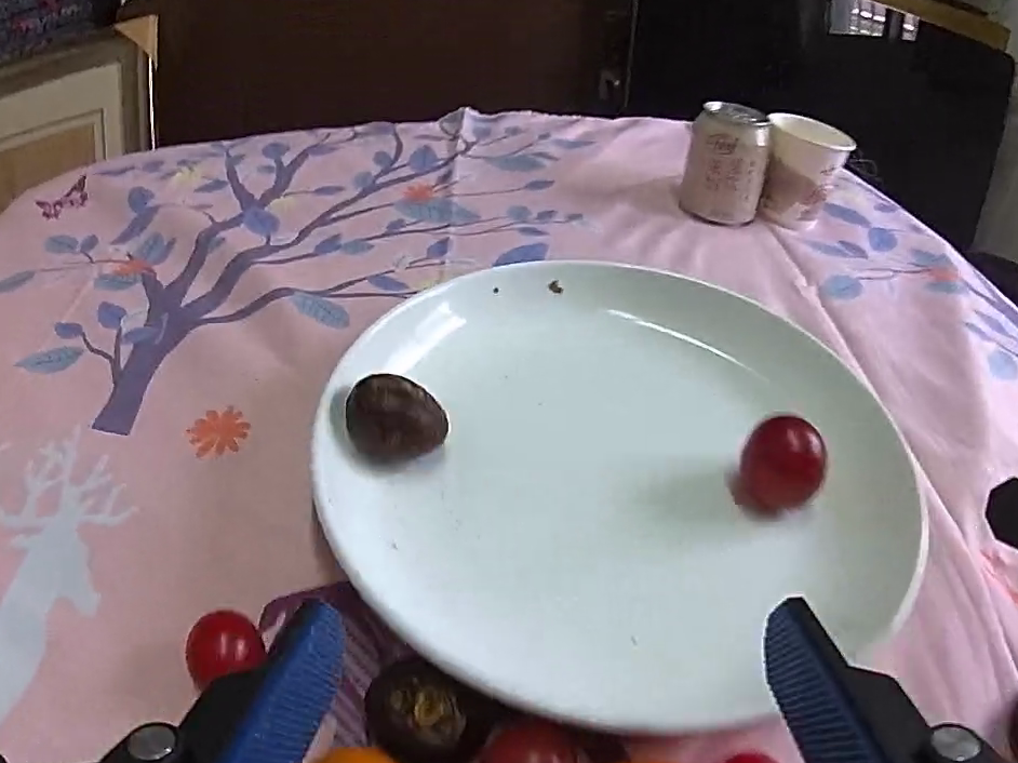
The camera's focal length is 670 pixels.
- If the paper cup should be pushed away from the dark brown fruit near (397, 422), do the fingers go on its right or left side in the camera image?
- Left.
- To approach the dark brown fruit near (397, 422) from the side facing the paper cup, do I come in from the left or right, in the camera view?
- Right.
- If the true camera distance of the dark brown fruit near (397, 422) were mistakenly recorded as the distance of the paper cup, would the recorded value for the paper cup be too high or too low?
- Too low.
